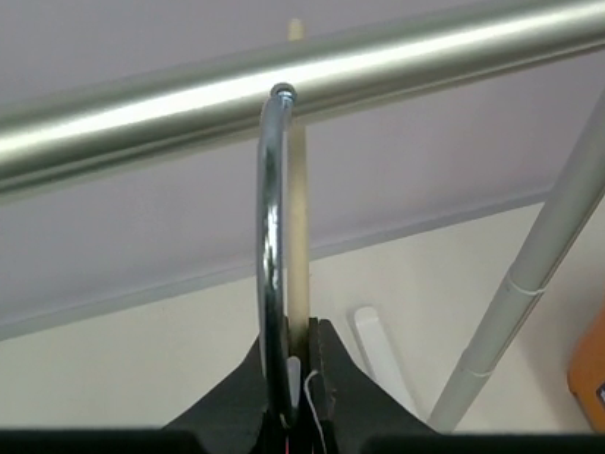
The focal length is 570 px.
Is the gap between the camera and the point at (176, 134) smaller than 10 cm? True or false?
false
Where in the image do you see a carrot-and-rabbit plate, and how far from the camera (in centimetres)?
no carrot-and-rabbit plate in view
